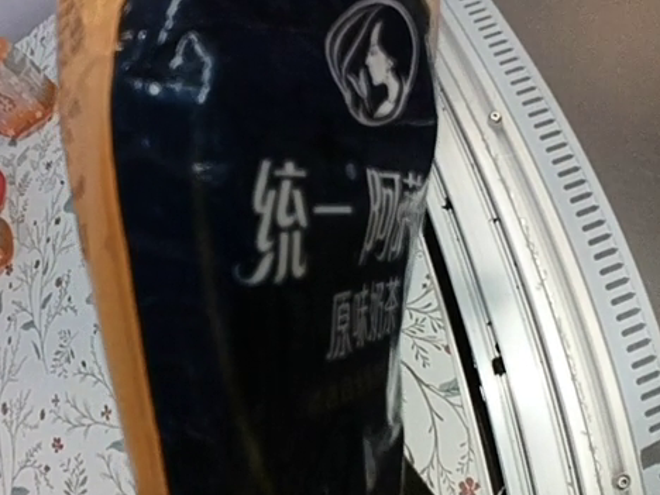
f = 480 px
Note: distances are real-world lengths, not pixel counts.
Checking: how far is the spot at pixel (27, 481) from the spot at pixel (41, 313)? 18.7 cm
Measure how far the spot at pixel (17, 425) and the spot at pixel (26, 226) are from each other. 24.4 cm
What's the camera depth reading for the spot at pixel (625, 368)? 26.9 cm
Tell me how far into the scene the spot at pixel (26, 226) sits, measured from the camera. 51.2 cm
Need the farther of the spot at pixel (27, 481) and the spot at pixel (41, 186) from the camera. The spot at pixel (41, 186)
